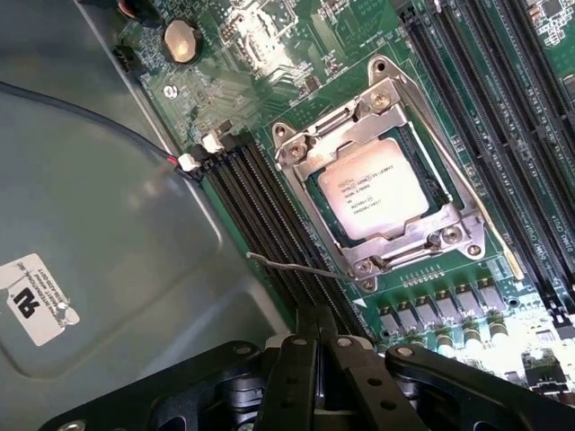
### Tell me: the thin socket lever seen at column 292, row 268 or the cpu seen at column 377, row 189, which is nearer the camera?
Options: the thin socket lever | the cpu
the cpu

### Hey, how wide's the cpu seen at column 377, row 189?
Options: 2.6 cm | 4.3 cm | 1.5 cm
4.3 cm

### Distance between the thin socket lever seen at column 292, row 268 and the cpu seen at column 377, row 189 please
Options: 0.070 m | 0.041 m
0.070 m

